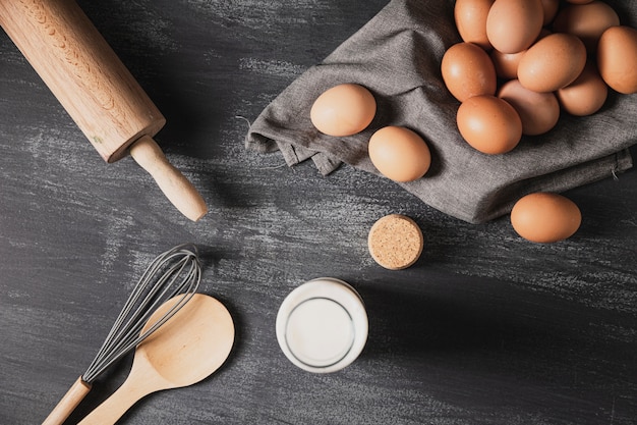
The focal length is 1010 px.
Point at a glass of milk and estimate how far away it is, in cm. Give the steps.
Location: (323, 325)
Edge pixels: (304, 369), (341, 280)
Apparent size = √((341 - 304)² + (369 - 280)²) = 96 px
True size ≈ 7.7 cm
Distance = focal length × true size / apparent size = 1010 × 7.7 / 96 = 81.0 cm
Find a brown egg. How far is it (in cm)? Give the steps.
Location: (545, 217)
Edge pixels: (511, 216), (581, 218)
Apparent size = √((581 - 511)² + (218 - 216)²) = 70 px
True size ≈ 5.5 cm
Distance = focal length × true size / apparent size = 1010 × 5.5 / 70 = 79.4 cm
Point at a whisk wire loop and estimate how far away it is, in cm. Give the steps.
Location: (147, 302)
Edge pixels: (84, 381), (195, 247)
Apparent size = √((195 - 84)² + (381 - 247)²) = 174 px
True size ≈ 14.9 cm
Distance = focal length × true size / apparent size = 1010 × 14.9 / 174 = 86.5 cm
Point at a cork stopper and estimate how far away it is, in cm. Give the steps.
Location: (395, 242)
Edge pixels: (385, 216), (405, 267)
Apparent size = √((405 - 385)² + (267 - 216)²) = 55 px
True size ≈ 4.5 cm
Distance = focal length × true size / apparent size = 1010 × 4.5 / 55 = 82.6 cm
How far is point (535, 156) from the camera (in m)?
0.793
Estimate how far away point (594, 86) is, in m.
0.777
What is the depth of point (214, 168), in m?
0.867
